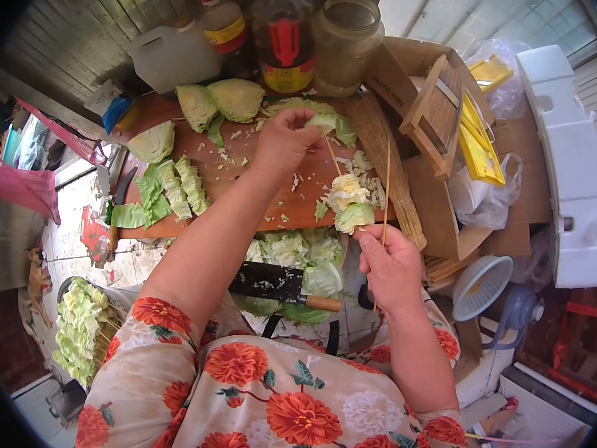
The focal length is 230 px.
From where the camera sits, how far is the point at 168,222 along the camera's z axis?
483 mm

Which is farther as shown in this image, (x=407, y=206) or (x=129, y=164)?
(x=129, y=164)

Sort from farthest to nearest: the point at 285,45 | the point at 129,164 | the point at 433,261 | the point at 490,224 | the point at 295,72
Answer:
the point at 433,261 > the point at 129,164 > the point at 490,224 > the point at 295,72 > the point at 285,45

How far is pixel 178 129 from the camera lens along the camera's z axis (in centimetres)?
45.7

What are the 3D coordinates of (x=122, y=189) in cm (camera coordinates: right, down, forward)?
(-46.3, -8.4, 46.5)

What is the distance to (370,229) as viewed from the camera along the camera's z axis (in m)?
0.285

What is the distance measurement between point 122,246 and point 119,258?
0.066 meters

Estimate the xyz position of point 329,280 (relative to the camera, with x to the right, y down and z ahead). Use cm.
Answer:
(7.3, 13.8, 54.5)

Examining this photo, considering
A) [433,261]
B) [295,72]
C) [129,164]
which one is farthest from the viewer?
[433,261]

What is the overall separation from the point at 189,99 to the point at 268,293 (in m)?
0.467

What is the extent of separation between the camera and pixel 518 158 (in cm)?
37.5

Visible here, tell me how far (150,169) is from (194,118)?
17.2 centimetres

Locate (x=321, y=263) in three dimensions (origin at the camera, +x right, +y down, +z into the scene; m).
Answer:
(0.055, 0.097, 0.554)

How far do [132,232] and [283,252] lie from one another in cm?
40.0

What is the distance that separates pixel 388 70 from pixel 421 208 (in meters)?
0.297

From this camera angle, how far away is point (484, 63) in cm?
39.3

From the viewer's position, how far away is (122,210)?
1.524ft

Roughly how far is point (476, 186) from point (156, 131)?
0.751 meters

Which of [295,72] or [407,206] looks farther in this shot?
[407,206]

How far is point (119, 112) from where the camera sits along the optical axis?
1.318 feet

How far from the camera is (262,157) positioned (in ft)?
0.946

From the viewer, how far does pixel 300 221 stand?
1.555 ft

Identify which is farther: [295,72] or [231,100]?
[231,100]
